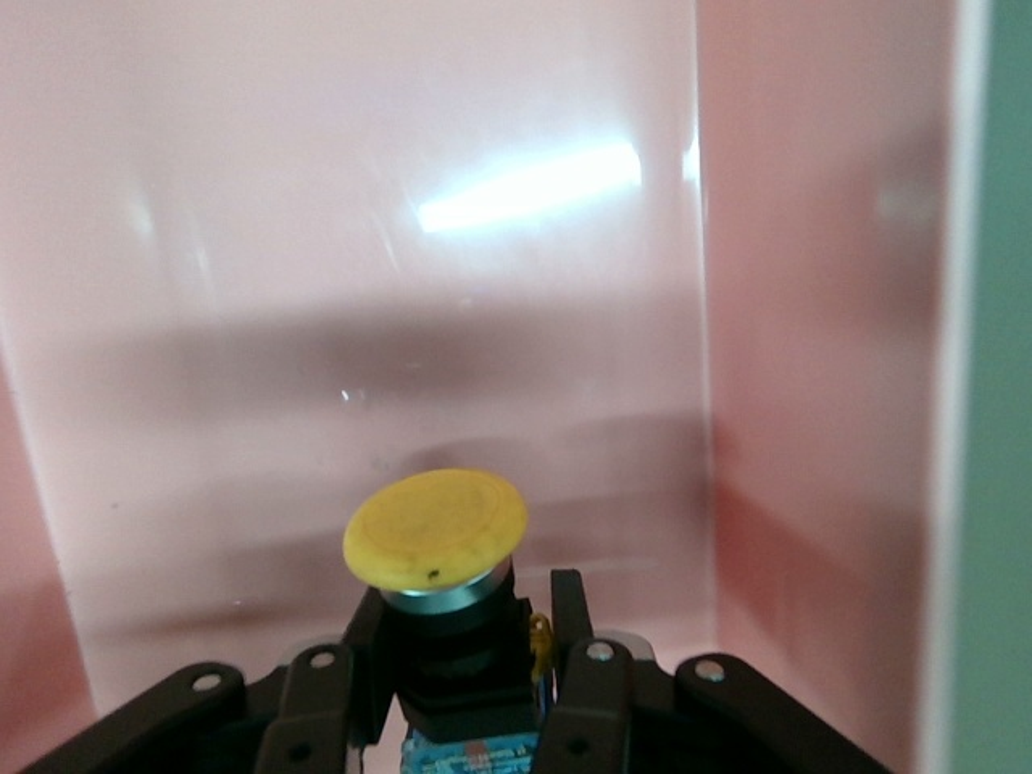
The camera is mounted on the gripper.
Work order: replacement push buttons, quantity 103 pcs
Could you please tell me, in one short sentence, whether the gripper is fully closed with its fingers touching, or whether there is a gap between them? There is a gap between the fingers, with an object positioned there, so the gripper isn't fully closed.
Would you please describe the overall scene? A black two-fingered gripper reaches into a glossy pinkish container with smooth walls. Between its fingers is an object with a round yellow top, a silvery ring and a black body. A bright light reflects off the shiny surface, and a green area is visible along the right edge.
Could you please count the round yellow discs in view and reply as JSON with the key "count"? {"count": 1}
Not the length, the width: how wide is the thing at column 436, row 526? 4.1 cm or so.
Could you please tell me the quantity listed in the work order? 103 pcs
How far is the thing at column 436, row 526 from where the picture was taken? Somewhere near 13.6 cm.
